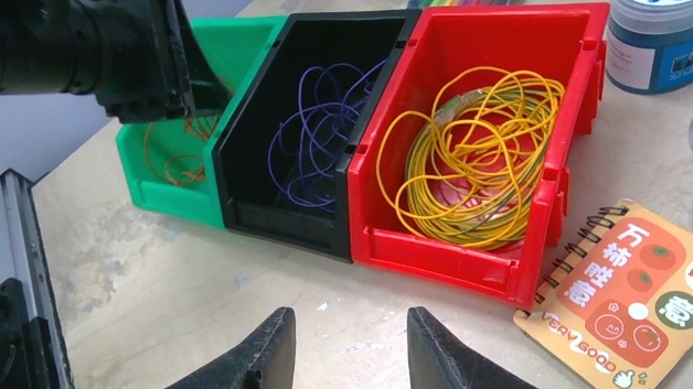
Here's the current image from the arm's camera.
**Question:** In the left-right direction, how far is the black bin seen at (321, 49) from the fingers, in cm?
**Answer:** left 2.7 cm

**Question:** Please identify which of the green bin seen at (234, 39) and the small orange notebook is closest to the gripper fingertips.
**Answer:** the small orange notebook

**Question:** Give the along-axis distance from the fingertip plane to the black bin seen at (321, 49). Give it in cm.
**Answer:** around 31.1 cm

